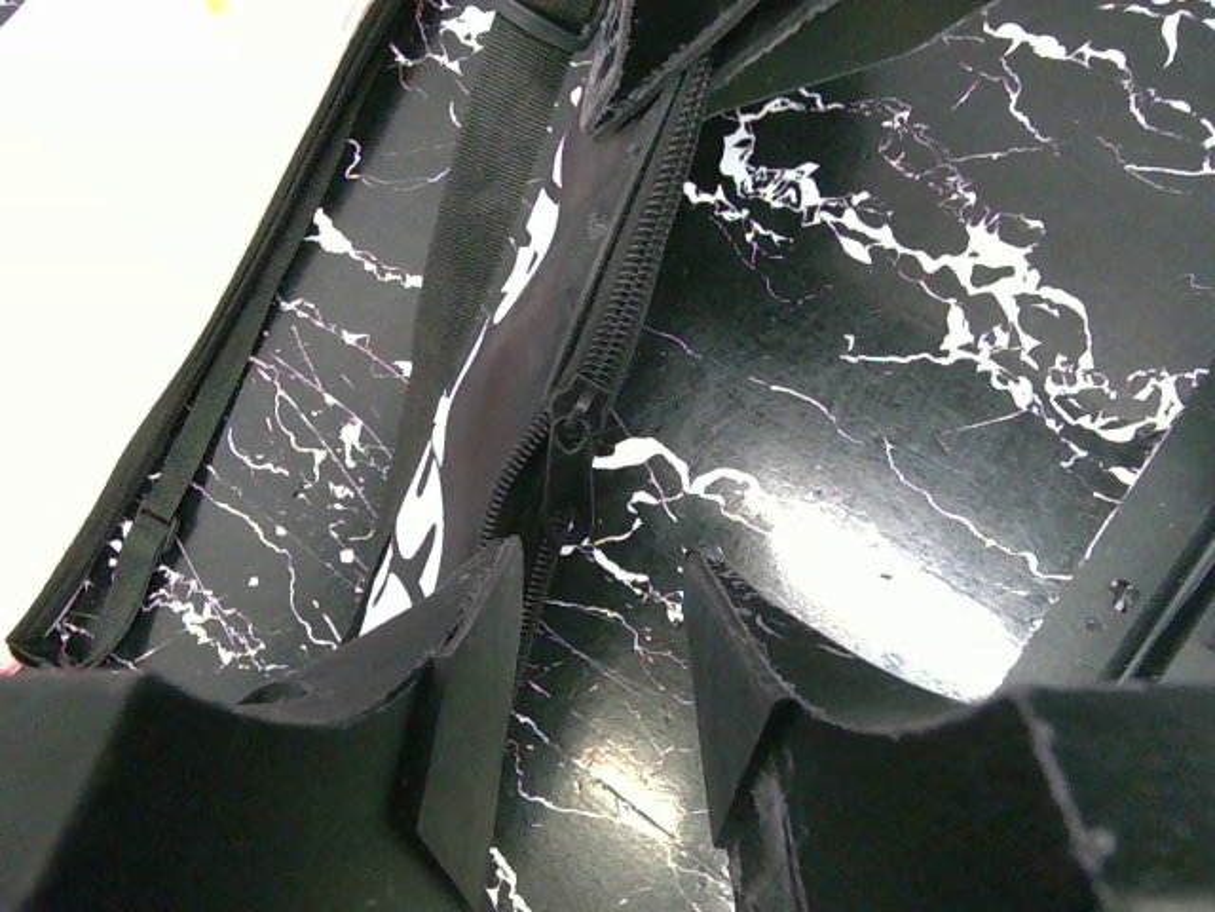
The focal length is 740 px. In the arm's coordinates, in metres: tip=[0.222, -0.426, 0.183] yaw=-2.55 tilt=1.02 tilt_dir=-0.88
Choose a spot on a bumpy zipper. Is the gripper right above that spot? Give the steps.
Bumpy zipper: pixel (566, 428)
Going straight down, the gripper lands at: (668, 566)
Gap right in the image ≈ -0.005 m
Gap up in the image ≈ 0.025 m
Image right, in the arm's axes = (cos(yaw), sin(yaw)) = (cos(-2.55), sin(-2.55)) = (-0.830, -0.558)
Image up, in the arm's axes = (-sin(yaw), cos(yaw)) = (0.558, -0.830)
Move = gap right * image right + gap up * image up = -0.005 * (-0.830, -0.558) + 0.025 * (0.558, -0.830) = (0.018, -0.018) m
New position = tip + move = (0.222, -0.426) + (0.018, -0.018) = (0.240, -0.444) m
Length of the move = sqrt(0.018^2 + (-0.018)^2) = 0.025 m
Lined up (within 0.02 m)? 0.025 >= 0.02, so no
